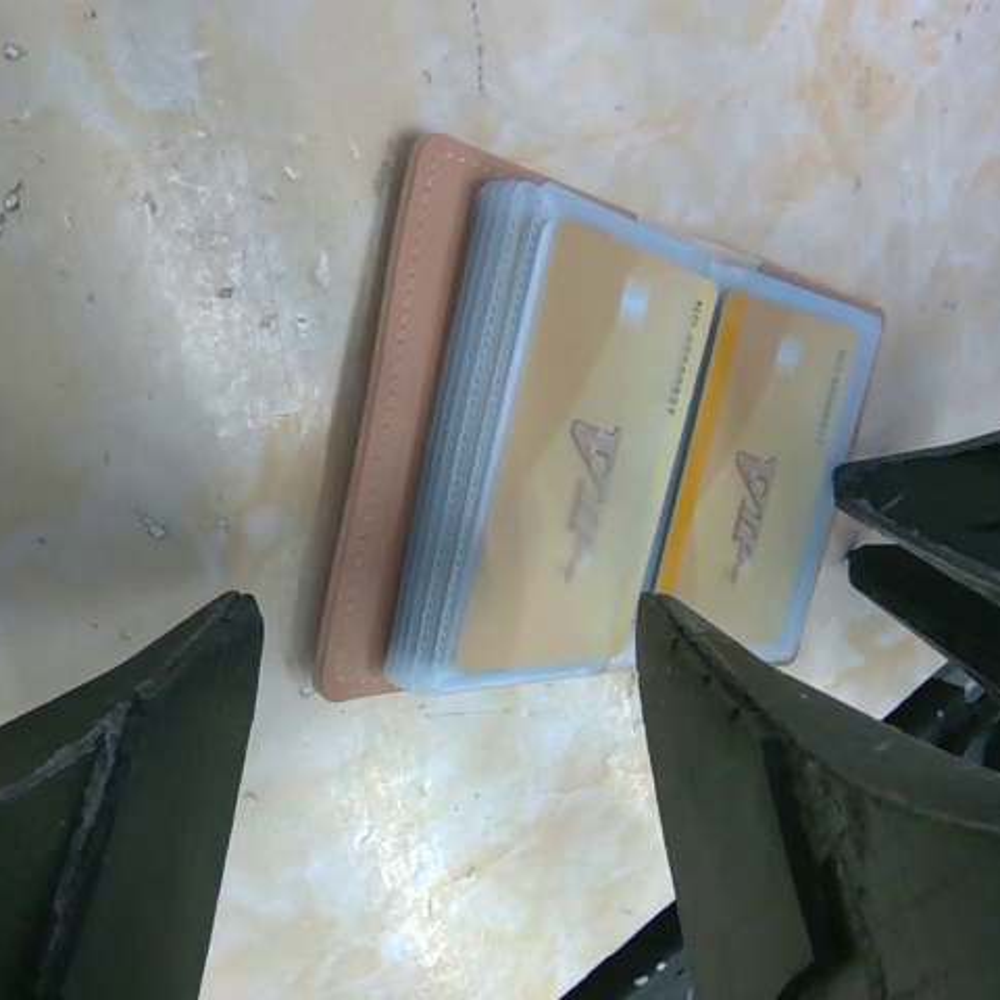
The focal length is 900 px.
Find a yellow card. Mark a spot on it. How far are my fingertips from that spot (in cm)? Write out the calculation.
Where the fingertips would meet: at (445, 617), depth ~ 14.9 cm
Yellow card: at (605, 386), depth ~ 17.7 cm
Forward = object depth - fingertip depth = 17.7 - 14.9 = 2.8 cm
Right of the fingertips ~ 3.1 cm
Down from the fingertips ~ -4.2 cm
Distance = sqrt(forward**2 + right**2 + down**2) = sqrt(2.8**2 + 3.1**2 + (-4.2)**2) = 5.9 cm
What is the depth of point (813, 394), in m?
0.225
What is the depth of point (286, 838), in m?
0.180
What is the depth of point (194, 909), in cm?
11.3
